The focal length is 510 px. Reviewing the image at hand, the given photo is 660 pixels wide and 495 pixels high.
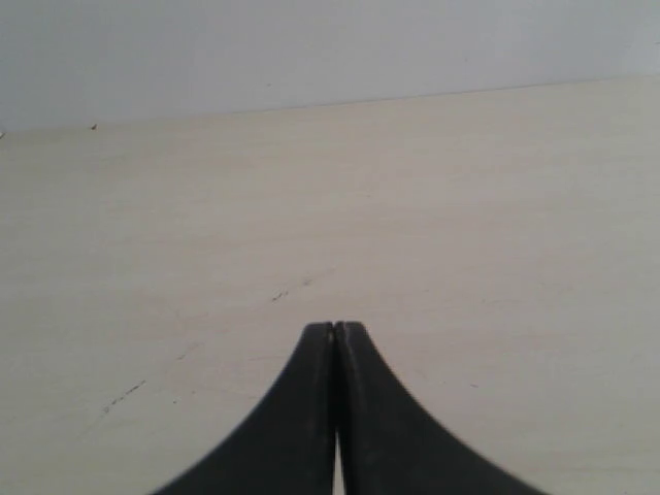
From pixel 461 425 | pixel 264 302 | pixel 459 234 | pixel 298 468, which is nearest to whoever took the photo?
pixel 298 468

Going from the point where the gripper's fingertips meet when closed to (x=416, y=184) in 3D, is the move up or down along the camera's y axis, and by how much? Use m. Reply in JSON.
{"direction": "up", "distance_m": 0.071}

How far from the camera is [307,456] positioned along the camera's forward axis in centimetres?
6.6

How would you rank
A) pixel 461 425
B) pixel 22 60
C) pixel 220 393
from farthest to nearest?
pixel 22 60
pixel 220 393
pixel 461 425

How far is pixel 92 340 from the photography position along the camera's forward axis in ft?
1.163

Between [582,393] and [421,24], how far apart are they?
1.529 feet

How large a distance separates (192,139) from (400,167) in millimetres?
253

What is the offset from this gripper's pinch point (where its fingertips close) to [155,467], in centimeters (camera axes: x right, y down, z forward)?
(-9.5, 10.0, 15.8)

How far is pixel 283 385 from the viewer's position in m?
0.087

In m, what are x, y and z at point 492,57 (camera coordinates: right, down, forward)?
(0.208, -0.212, 0.647)

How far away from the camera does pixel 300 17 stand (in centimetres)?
59.8

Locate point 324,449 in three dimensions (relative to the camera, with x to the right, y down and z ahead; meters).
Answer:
(-0.001, 0.031, 0.070)

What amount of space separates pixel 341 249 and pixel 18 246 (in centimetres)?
28.5

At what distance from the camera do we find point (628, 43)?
0.652m

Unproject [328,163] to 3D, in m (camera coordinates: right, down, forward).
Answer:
(0.000, -0.065, 0.537)

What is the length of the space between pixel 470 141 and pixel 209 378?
378 mm

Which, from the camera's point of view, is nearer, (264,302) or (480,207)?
(264,302)

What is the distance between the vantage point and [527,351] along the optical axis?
1.060 ft

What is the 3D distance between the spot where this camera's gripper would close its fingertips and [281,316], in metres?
0.247

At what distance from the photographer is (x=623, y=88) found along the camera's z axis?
0.644 m

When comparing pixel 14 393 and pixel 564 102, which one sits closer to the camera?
pixel 14 393

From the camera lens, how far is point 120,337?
0.356 metres

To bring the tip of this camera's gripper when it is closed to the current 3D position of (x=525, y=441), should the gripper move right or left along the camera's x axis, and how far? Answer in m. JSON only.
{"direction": "right", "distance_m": 0.104}

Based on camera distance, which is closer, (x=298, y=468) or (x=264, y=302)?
(x=298, y=468)

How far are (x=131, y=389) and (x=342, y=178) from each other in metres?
0.278

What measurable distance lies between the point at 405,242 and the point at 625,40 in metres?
0.459

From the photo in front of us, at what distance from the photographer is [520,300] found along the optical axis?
0.359 m
